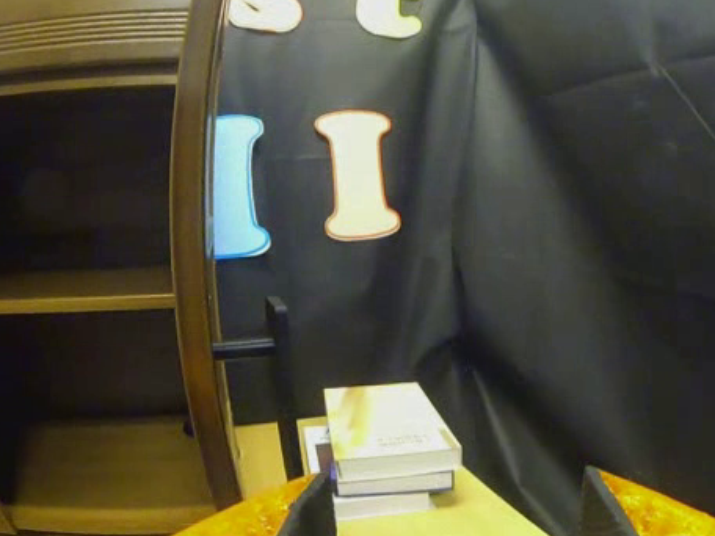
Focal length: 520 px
| farther-by the point at <516, 325> vs the point at <681, 232> | 38 centimetres |
| nearer to lens (the point at <679, 417> / the point at <334, 8>) | the point at <679, 417> |
| the point at <457, 452> distance from viewpoint | 62 centimetres |
| the point at <675, 317> depth (from camera) | 60 centimetres |
